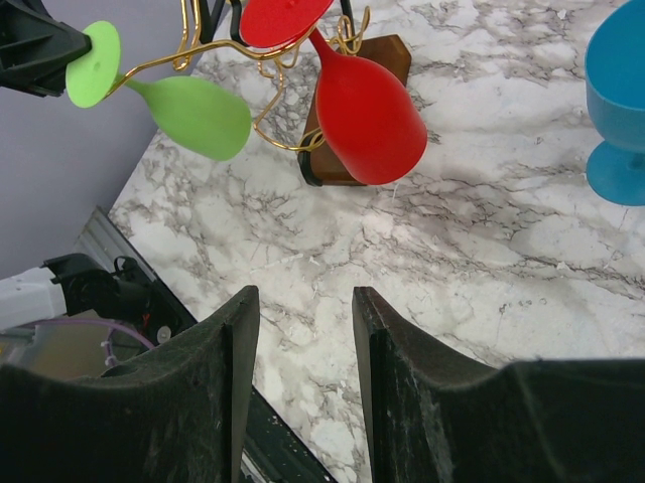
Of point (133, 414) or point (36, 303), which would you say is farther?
point (36, 303)

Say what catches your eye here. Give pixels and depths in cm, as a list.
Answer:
- rack [394,58]: 50.9 cm

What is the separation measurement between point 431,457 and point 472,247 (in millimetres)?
380

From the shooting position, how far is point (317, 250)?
0.509 m

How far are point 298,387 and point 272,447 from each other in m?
0.076

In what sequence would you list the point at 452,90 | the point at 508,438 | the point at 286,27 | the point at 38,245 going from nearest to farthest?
the point at 508,438
the point at 286,27
the point at 452,90
the point at 38,245

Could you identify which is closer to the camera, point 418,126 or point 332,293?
point 418,126

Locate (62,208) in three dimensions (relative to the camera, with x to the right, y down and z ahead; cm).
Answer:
(-51.5, -6.8, 77.4)

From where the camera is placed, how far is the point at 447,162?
450mm

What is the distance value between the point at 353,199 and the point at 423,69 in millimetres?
188

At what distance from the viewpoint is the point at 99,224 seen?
79.4cm

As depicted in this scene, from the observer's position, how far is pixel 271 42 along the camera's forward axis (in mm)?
230

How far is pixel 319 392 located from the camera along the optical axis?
1.491 feet

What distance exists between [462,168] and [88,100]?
0.371 meters

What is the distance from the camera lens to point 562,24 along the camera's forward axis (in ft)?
1.393

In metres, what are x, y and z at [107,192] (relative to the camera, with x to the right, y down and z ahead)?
(-0.450, -0.105, 0.817)

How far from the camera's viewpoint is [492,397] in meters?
0.039

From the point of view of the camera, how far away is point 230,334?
97 mm
